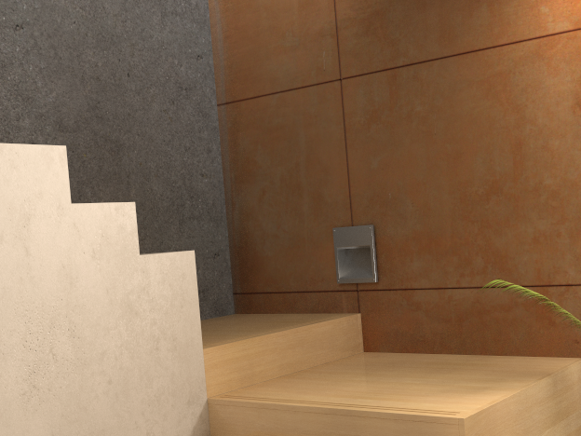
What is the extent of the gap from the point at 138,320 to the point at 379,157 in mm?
1405

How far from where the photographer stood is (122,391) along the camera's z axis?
273 cm

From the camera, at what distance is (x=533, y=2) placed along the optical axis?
3.20 meters

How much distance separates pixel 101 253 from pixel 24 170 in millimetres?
365

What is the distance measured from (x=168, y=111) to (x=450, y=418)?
7.45 ft

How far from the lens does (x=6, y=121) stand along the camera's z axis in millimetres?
3395

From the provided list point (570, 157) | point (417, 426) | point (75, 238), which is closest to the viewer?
point (417, 426)

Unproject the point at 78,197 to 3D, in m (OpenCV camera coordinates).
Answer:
(-0.90, -0.09, 3.62)

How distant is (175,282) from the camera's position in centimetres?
294

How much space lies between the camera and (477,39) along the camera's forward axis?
3356 mm

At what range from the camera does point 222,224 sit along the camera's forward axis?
168 inches

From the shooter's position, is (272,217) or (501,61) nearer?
(501,61)

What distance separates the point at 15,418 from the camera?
2432mm

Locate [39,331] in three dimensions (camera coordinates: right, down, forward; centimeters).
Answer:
(-74, 34, 252)

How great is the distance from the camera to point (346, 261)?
3.85m

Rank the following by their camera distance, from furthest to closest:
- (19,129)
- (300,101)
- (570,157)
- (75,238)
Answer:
(300,101) > (19,129) > (570,157) > (75,238)

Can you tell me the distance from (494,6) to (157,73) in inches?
64.0

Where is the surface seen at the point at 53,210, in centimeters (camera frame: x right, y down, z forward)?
(-72, -2, 259)

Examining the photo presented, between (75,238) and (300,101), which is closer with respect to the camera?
(75,238)

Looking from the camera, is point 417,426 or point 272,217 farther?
point 272,217

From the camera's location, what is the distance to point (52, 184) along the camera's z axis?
2.59 meters

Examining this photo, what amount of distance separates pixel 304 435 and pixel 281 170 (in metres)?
1.64

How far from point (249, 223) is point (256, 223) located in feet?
0.17
